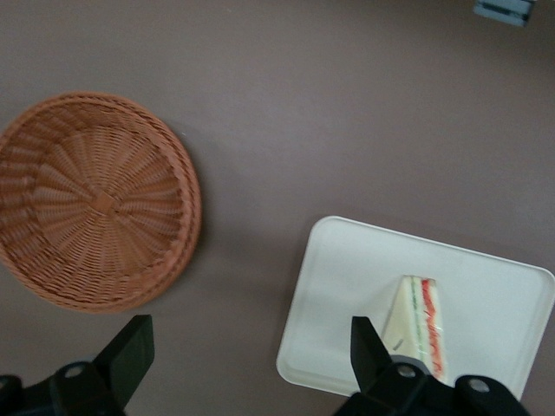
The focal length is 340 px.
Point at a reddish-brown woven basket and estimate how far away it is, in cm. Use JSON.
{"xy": [96, 199], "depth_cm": 47.9}
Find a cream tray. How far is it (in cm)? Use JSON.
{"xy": [347, 277], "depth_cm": 50.2}
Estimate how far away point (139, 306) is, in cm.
50.8
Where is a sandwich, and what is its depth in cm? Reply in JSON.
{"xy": [421, 325], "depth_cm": 45.2}
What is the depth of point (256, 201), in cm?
49.2
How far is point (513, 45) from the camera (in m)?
0.467
